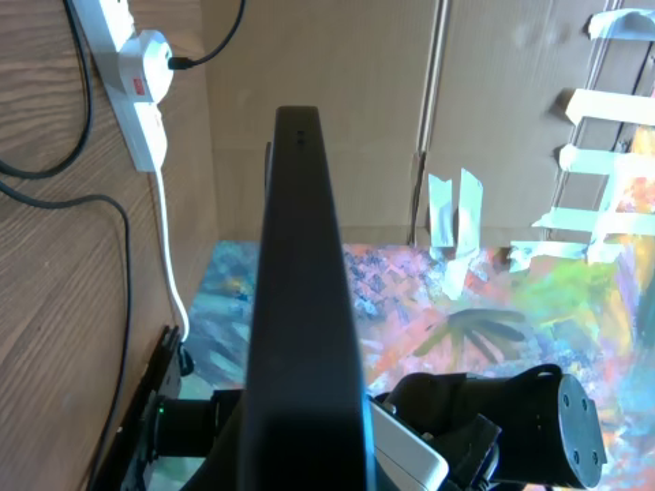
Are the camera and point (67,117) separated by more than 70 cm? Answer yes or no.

No.

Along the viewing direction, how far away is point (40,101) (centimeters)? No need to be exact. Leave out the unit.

31

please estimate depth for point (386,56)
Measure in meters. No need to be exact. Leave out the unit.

0.85

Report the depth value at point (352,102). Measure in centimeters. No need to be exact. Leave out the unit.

88

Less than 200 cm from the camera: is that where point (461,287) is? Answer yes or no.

Yes.

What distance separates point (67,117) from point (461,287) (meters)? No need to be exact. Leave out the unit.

0.96

